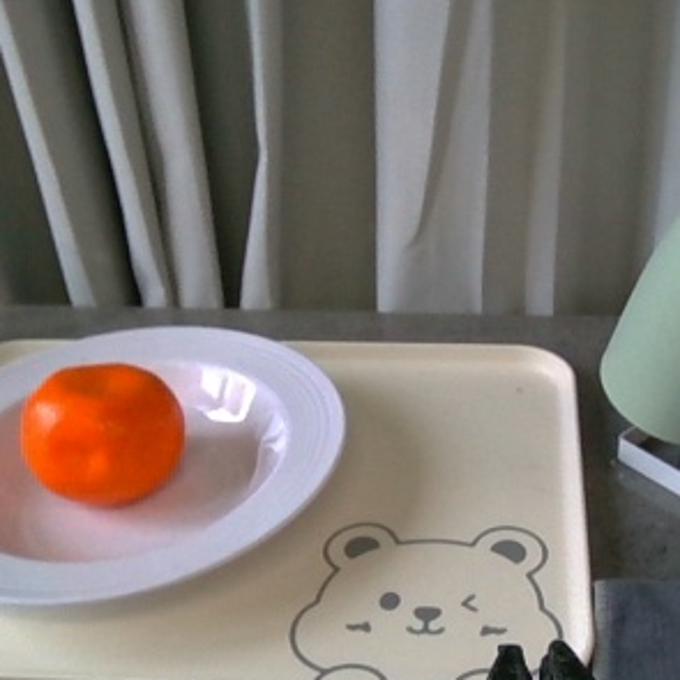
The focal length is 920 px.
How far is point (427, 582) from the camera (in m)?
0.417
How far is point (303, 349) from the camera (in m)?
0.575
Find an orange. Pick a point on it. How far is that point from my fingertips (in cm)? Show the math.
Where the fingertips would meet: at (533, 671), depth ≈ 10.0 cm
Orange: at (100, 425), depth ≈ 42.0 cm
Forward = object depth - fingertip depth = 42.0 - 10.0 = 32.0 cm
Right of the fingertips ≈ -17.4 cm
Down from the fingertips ≈ -4.1 cm
Straight-line distance = √(forward² + right² + down²) = √(32.0² + (-17.4)² + (-4.1)²) = 36.7 cm
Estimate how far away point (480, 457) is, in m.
0.493
